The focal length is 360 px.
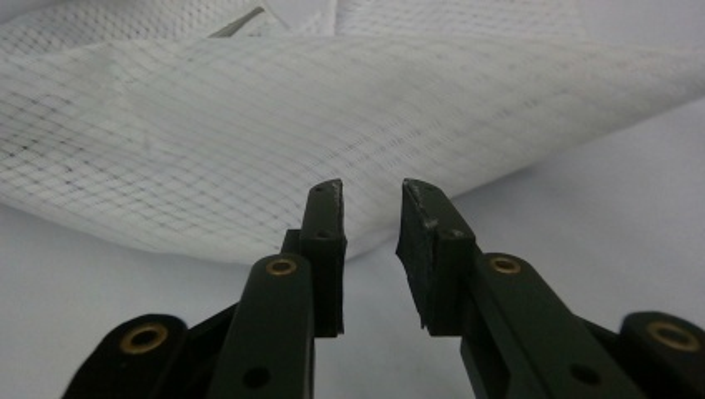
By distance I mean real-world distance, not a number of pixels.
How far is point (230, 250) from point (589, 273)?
5.99 inches

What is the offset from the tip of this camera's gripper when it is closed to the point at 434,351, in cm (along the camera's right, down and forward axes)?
(2.3, 5.2, 2.5)

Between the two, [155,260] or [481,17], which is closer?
[155,260]

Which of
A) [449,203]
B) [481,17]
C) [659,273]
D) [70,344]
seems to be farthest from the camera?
[481,17]

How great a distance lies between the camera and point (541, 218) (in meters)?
0.15

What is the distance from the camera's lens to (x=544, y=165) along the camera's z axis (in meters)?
0.16

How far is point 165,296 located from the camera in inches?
6.68

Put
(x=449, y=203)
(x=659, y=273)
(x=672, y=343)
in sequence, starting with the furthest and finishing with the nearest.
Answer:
(x=659, y=273) → (x=449, y=203) → (x=672, y=343)

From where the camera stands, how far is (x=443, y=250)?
0.07 metres

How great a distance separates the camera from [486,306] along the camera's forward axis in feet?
0.21

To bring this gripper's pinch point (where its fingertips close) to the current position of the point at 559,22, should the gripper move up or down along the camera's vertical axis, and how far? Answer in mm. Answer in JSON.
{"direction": "up", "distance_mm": 103}

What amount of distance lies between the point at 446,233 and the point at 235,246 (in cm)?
12.0

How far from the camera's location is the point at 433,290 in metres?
0.08

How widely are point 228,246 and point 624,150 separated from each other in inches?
7.19

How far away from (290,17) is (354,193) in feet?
0.53

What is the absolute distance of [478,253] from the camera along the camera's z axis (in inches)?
3.01

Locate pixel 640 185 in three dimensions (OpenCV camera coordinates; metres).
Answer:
(0.120, -0.006, 0.149)

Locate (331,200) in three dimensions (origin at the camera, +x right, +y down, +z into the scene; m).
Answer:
(-0.005, 0.000, 0.093)

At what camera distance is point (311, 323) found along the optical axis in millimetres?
63

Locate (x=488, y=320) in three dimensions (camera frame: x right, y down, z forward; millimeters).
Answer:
(24, 22, 64)

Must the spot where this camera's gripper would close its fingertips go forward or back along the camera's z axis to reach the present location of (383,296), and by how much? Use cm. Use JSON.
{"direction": "forward", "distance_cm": 3.8}

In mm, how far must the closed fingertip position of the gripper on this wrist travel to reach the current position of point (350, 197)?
43

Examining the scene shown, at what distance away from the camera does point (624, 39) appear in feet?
0.59

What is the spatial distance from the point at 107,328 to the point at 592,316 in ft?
0.68

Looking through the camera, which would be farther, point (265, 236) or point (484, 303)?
point (265, 236)

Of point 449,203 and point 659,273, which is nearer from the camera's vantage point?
point 449,203

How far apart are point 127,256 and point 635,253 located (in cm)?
22.9
